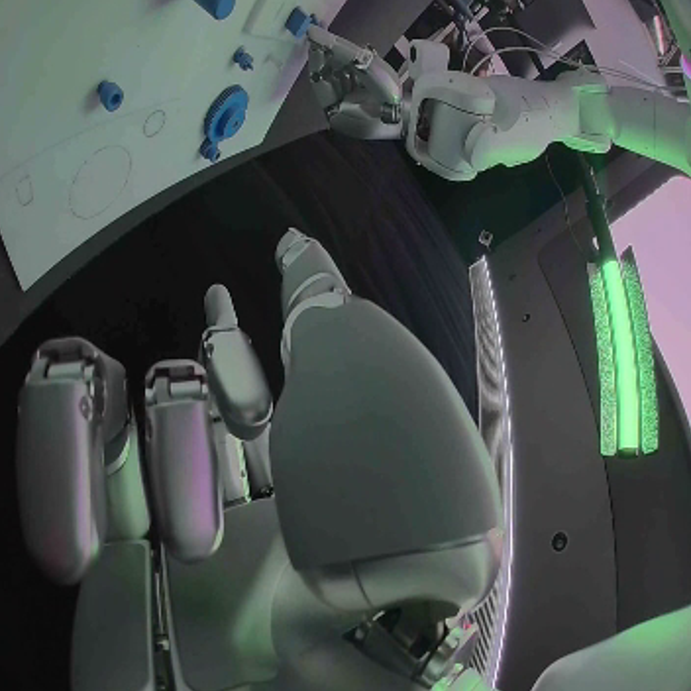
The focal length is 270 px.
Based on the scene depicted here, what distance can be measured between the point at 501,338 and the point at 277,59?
2139 millimetres

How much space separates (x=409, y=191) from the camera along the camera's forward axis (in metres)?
2.21

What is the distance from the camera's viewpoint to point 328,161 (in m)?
1.24

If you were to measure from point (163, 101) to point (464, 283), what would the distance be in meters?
2.74

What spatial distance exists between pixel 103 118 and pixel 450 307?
79.26 inches

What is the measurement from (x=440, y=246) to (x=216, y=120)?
2.37m

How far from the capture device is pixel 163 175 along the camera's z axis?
0.22 m

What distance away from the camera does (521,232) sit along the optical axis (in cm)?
255.4

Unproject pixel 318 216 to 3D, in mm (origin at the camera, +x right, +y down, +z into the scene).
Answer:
(-94, -401, 979)

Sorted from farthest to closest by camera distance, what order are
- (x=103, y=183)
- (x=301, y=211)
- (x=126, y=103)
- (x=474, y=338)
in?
(x=474, y=338)
(x=301, y=211)
(x=103, y=183)
(x=126, y=103)

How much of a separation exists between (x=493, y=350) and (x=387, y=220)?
1143 millimetres

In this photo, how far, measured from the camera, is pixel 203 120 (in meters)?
0.21

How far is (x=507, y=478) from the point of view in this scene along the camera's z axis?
1223mm

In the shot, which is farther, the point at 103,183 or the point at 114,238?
the point at 114,238

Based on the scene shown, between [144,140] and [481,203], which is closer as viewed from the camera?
[144,140]

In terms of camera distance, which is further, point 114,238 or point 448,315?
point 448,315

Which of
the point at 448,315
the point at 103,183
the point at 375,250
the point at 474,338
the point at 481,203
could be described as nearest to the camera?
the point at 103,183

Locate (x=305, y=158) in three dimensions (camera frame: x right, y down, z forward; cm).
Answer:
(-16.0, -68.0, 107.2)

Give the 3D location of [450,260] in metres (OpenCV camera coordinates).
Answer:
(1.008, -0.633, 2.393)

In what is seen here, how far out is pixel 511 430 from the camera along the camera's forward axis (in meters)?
1.41

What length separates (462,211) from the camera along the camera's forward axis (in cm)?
260.9

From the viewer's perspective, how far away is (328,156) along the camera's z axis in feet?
4.16

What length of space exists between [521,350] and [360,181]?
143.0 cm
